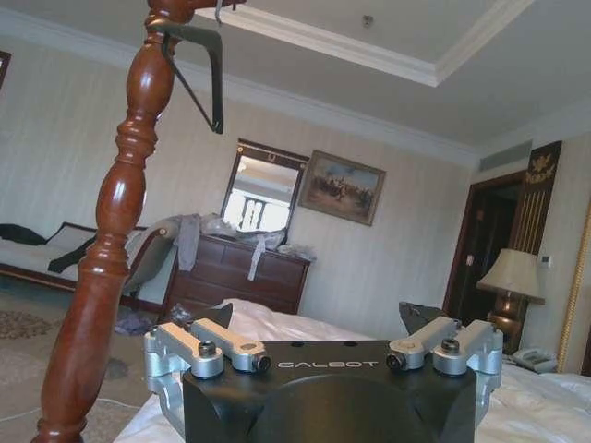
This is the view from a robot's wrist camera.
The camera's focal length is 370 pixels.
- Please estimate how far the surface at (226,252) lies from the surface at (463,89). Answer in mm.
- 2367 mm or so.
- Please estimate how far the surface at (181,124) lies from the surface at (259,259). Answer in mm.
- 1636 mm or so.
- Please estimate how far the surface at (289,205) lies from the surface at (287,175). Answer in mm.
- 303 mm or so.
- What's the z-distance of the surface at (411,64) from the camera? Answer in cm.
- It's 289.6 cm away.
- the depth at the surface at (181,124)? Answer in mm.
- About 3674 mm.
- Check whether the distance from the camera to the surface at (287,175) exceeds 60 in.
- Yes.
